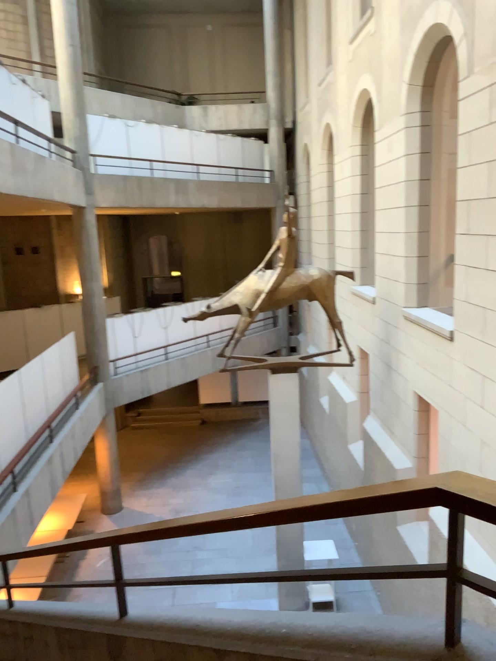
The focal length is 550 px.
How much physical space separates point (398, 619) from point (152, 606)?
5.12 feet

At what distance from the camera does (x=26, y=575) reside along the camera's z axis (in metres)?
3.52

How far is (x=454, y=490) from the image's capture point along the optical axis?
4.27 feet

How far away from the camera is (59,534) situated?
126 inches

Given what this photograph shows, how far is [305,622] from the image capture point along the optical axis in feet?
5.76

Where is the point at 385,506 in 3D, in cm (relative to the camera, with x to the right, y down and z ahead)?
(36, 48, 144)

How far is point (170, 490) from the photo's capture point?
245 centimetres

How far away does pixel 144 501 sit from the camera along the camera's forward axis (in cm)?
247

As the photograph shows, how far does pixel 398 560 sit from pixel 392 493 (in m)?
0.31

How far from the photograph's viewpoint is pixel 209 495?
226 cm

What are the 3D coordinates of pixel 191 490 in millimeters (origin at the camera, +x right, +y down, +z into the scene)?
(-239, 718, 2369)

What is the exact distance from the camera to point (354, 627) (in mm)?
1613

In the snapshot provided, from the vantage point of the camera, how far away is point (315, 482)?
6.60ft

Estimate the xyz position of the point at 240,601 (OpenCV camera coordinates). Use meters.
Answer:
(-0.03, 1.08, 2.13)
